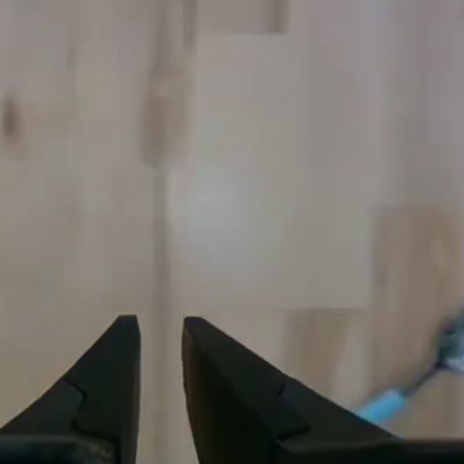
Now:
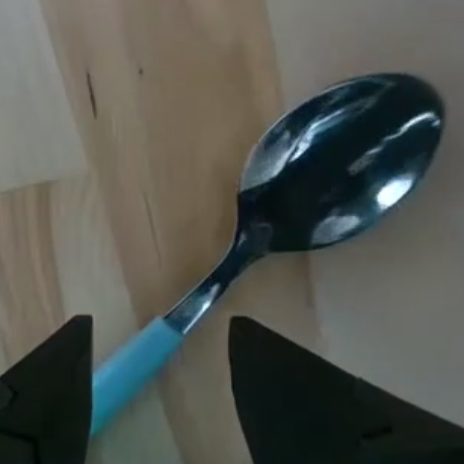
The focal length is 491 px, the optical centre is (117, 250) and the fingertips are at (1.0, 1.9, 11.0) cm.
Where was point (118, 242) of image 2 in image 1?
[372, 352]
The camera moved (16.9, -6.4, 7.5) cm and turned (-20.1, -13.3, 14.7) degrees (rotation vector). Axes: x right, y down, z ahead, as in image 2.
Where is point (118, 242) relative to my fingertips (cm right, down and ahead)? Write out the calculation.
Same point in image 1: (372, 352)
Lens distortion: small
Corrected for the turn = (372, 352) rotated by (20.1, 13.3, -14.7) degrees = (543, 83)
Disparity in x = 543 - 118 = 425 px
Pixels from centre = 543 - 117 = 426 px
Depth = (focal length * move right - pixels from centre * move ahead) / disparity = (491 * 16.9 - 426 * 7.5) / 425 = (8297.9 - 3195) / 425 = 5102.9 / 425 = 12.0 cm
Right of the camera = (x - centre x) * depth / focal length = (118 - 117) * 12.0 / 491 = 0.0 cm
Down from the camera = (y - centre y) * depth / focal length = (242 - 250) * 12.0 / 491 = -0.2 cm
Offset = (right, down, depth) - fingertips = (0.0, -0.2, 12.0) - (1.0, 1.9, 11.0) = (-1.0, -2.1, 1.0) cm
Would closing now pinch that exact spot? no
